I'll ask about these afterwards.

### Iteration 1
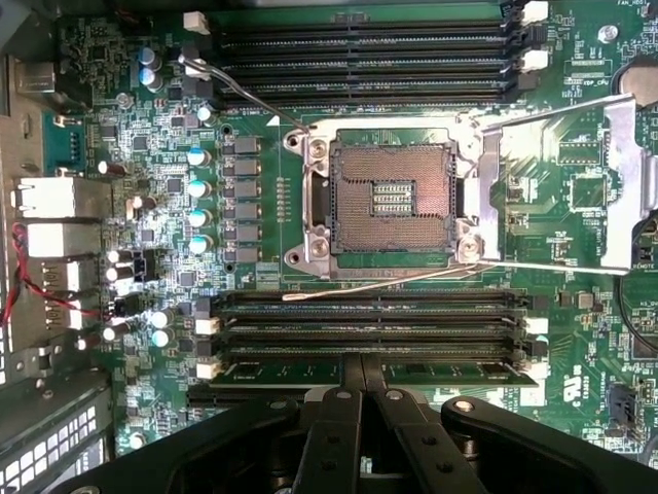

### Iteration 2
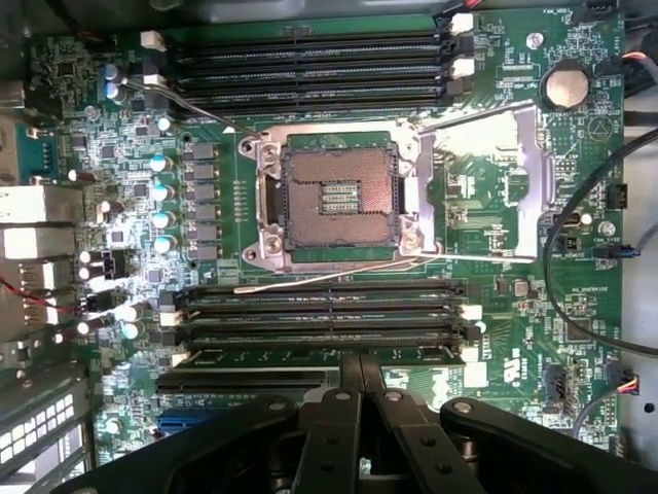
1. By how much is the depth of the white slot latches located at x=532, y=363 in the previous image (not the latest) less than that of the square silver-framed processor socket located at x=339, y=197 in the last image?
3.0 centimeters
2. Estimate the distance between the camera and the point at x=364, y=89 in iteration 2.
20.5 centimeters
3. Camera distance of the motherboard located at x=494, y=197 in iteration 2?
20.7 centimeters
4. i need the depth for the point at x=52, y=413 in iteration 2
19.7 centimeters
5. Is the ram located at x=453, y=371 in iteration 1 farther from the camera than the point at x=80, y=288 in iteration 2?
no
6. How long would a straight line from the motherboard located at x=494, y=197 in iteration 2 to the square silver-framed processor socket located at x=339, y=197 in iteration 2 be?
7.9 centimeters
